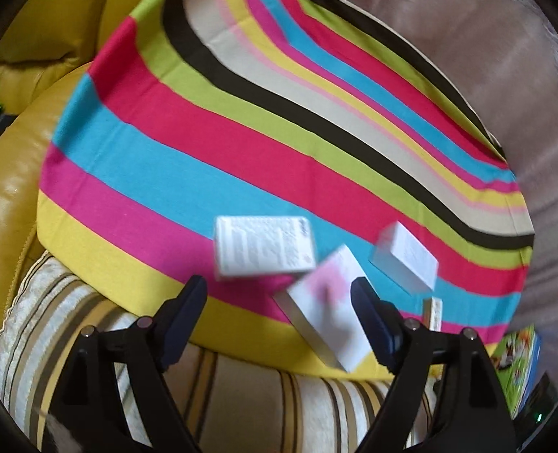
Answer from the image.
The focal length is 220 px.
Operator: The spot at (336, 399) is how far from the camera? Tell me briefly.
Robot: 13.8 cm.
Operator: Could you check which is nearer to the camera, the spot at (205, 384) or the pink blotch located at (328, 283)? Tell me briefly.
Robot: The spot at (205, 384), by the look of it.
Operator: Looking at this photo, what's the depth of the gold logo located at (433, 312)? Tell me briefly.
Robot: Somewhere near 21.5 cm.
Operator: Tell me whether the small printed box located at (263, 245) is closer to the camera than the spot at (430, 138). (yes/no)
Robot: Yes
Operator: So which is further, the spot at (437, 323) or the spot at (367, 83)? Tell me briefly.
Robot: The spot at (367, 83), I'd say.
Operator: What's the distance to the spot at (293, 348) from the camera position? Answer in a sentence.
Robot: The camera is 16.7 cm from the spot at (293, 348).
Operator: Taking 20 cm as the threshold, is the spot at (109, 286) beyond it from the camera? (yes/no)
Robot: No
